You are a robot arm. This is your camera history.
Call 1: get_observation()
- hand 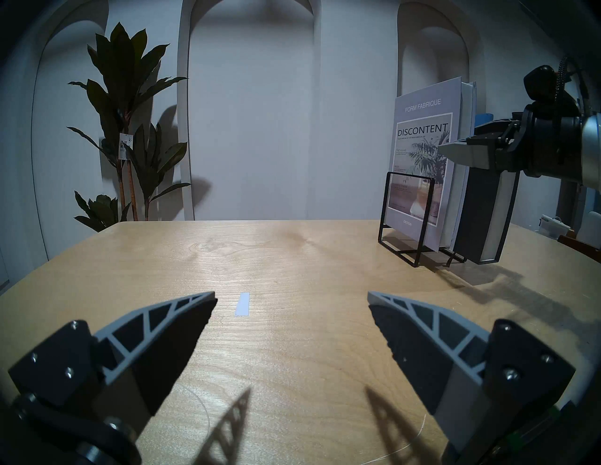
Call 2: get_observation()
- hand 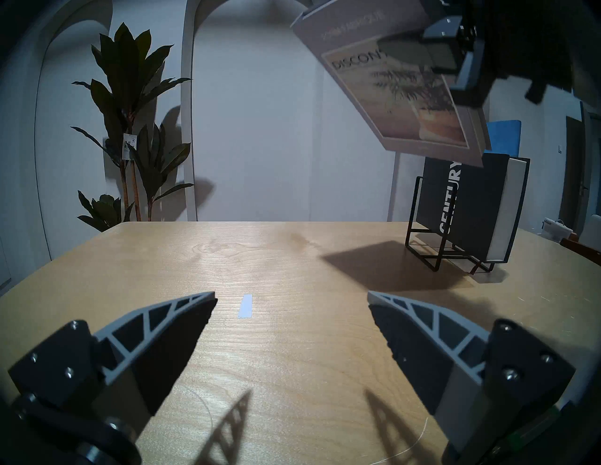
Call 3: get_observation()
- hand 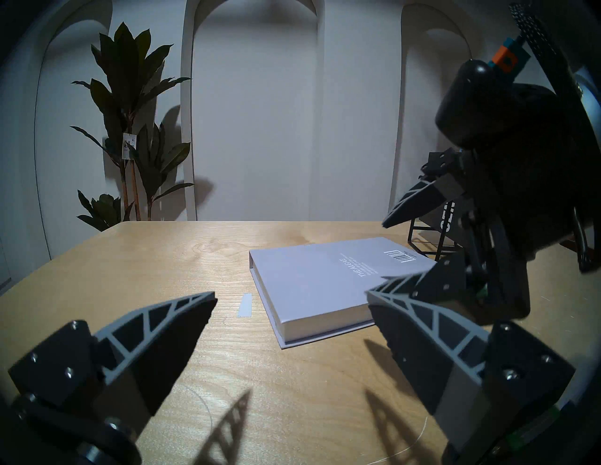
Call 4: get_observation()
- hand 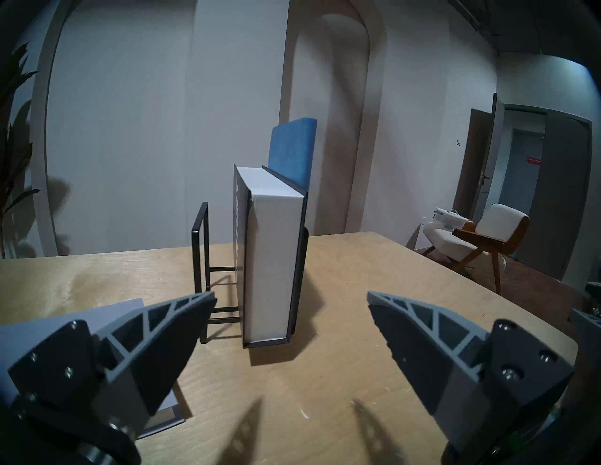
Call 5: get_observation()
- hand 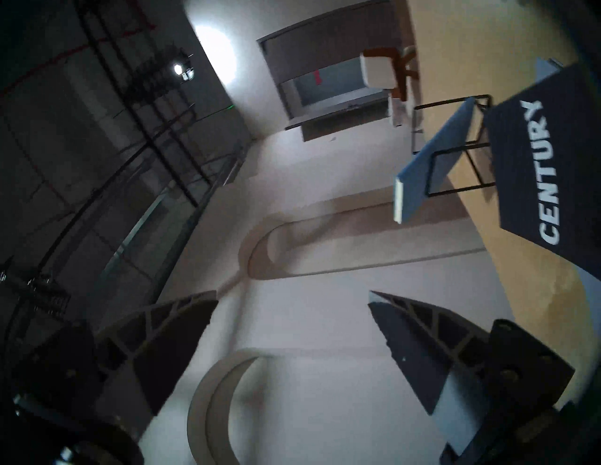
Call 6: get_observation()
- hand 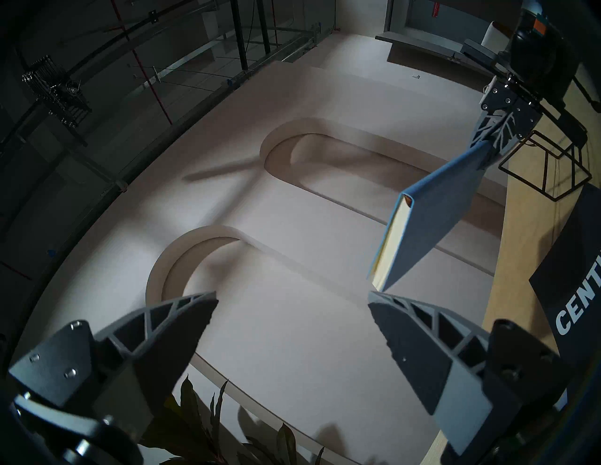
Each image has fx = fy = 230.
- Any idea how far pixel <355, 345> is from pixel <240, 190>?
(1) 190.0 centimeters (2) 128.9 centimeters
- (2) 128.9 centimeters
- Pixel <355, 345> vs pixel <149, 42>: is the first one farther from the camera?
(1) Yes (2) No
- (2) No
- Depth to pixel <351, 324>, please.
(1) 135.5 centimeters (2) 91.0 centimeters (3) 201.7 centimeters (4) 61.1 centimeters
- (1) 135.5 centimeters
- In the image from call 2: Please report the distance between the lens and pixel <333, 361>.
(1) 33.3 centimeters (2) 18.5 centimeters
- (2) 18.5 centimeters
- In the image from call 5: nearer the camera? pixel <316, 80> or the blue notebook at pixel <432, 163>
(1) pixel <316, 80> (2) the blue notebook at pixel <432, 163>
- (2) the blue notebook at pixel <432, 163>
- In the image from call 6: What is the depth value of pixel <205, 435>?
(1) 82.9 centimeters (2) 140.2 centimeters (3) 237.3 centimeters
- (1) 82.9 centimeters
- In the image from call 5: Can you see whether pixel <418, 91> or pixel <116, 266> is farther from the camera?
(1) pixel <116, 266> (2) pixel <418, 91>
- (1) pixel <116, 266>
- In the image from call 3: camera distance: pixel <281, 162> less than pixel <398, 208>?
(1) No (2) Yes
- (1) No
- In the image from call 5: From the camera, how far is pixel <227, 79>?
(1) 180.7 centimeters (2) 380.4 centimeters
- (2) 380.4 centimeters
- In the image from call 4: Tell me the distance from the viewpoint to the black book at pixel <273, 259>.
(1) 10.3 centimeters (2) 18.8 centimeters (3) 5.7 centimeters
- (2) 18.8 centimeters
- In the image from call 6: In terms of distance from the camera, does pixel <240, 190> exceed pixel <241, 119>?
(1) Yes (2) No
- (2) No
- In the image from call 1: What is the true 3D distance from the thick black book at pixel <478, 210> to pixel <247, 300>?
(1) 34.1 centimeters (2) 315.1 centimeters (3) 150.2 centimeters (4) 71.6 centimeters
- (1) 34.1 centimeters
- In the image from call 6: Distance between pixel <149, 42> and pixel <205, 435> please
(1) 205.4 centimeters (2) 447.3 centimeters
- (2) 447.3 centimeters
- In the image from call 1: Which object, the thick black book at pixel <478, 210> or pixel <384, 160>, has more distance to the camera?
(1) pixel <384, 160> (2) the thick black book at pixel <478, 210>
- (1) pixel <384, 160>
